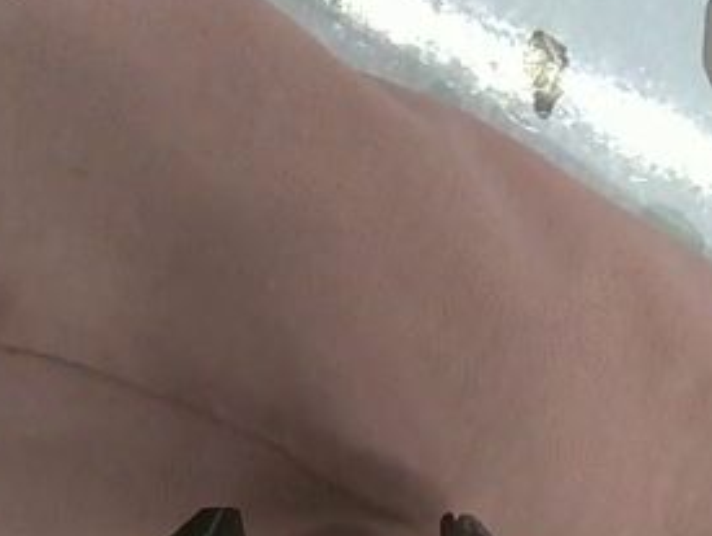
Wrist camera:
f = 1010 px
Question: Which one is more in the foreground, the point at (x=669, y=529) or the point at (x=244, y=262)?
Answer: It looks like the point at (x=244, y=262) is nearer.

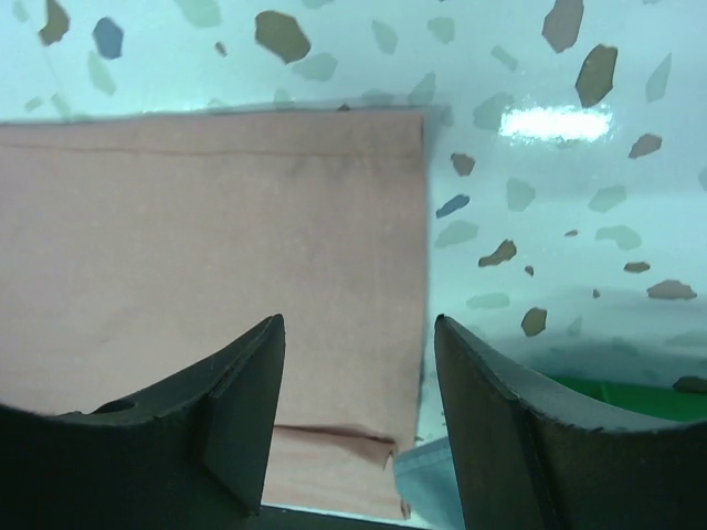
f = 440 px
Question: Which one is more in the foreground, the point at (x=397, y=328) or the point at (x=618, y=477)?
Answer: It looks like the point at (x=618, y=477) is nearer.

